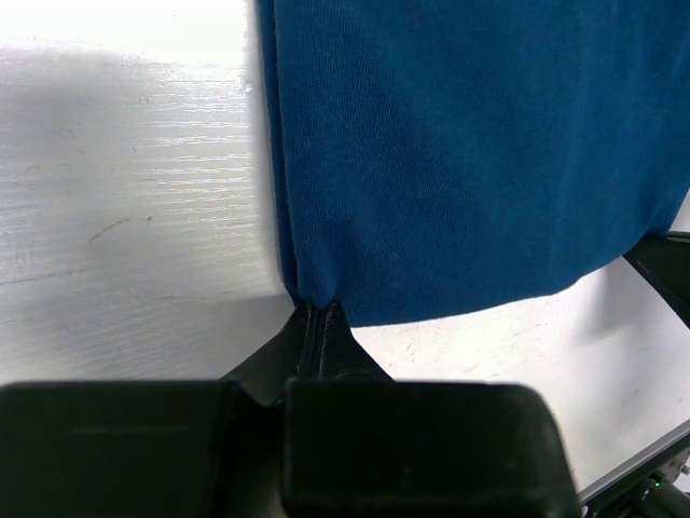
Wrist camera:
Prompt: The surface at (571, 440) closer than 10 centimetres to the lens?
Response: No.

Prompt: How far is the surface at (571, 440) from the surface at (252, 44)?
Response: 35.5 centimetres.

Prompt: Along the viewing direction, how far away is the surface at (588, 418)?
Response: 32.2 centimetres.

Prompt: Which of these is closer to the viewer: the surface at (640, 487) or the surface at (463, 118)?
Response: The surface at (463, 118).

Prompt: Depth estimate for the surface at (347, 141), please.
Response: 12.8 centimetres.

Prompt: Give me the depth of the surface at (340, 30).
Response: 11.3 centimetres.

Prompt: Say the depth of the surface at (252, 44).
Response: 11.0 centimetres.

